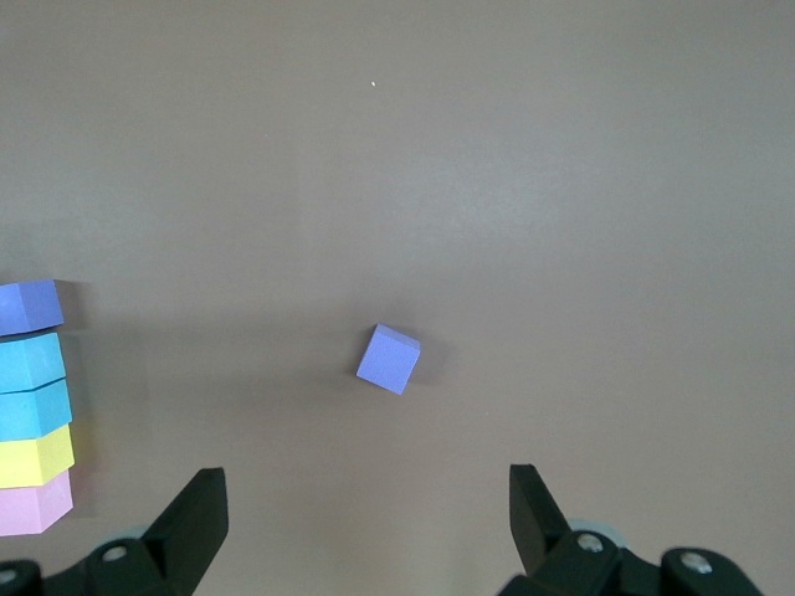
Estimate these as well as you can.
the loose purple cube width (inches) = 2.4
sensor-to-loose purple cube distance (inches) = 22.9
